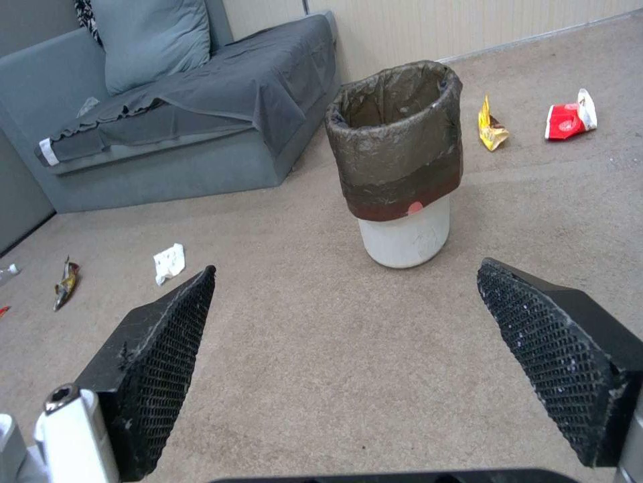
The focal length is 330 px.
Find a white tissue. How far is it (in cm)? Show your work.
Position in the image: (169, 262)
Opposite edges: (155, 271), (184, 255)
Apparent size = √((184 - 155)² + (271 - 255)²) = 33 px
Physical size ≈ 9.4 cm
Depth = focal length × physical size / apparent size = 330 × 9.4 / 33 = 94.0 cm
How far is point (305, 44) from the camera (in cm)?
121.0
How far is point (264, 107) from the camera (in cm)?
98.6
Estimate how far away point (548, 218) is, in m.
0.672
